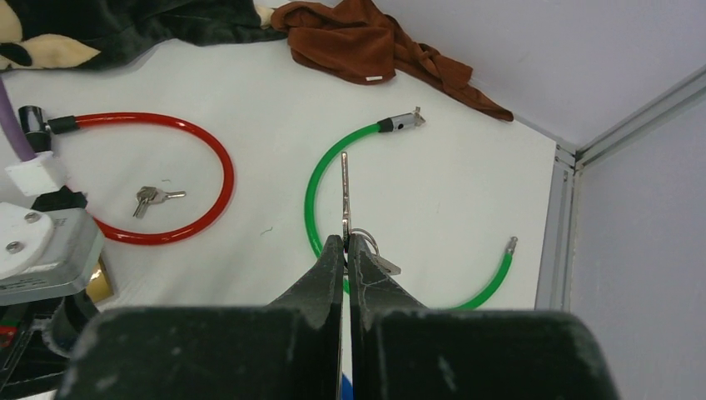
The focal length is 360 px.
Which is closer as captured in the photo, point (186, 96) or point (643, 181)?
point (186, 96)

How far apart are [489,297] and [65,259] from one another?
45.4 cm

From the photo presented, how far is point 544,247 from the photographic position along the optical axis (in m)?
0.543

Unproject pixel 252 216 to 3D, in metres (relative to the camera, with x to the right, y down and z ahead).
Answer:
(-0.121, 0.018, 0.442)

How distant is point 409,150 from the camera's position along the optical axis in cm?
54.8

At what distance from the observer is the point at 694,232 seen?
16.69 inches

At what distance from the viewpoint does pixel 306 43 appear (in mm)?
549

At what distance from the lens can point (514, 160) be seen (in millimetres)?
598

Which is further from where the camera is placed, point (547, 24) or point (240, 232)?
point (547, 24)

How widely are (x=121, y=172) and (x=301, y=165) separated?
21.6cm

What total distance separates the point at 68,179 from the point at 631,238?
28.56 inches

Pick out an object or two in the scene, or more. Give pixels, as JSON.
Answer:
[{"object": "silver key", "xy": [344, 187]}]

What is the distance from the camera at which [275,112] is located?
0.516m

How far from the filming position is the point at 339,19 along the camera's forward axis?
57.1 cm

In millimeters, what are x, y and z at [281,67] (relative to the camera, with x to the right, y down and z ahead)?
(-107, -206, 554)

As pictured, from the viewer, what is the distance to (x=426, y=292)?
1.501 ft

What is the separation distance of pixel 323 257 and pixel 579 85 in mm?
636

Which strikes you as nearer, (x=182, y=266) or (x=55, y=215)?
(x=55, y=215)
